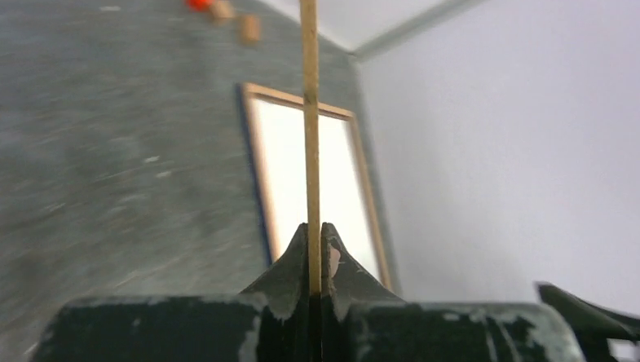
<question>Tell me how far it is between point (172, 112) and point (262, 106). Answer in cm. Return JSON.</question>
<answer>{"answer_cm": 18.0}</answer>
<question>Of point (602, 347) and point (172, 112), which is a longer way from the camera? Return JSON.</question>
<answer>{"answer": "point (172, 112)"}</answer>
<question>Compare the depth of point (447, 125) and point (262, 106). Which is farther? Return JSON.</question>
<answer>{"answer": "point (447, 125)"}</answer>
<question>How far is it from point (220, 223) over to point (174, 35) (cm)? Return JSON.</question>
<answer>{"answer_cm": 28.4}</answer>
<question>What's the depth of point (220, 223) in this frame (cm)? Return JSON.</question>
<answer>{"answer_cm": 50.3}</answer>
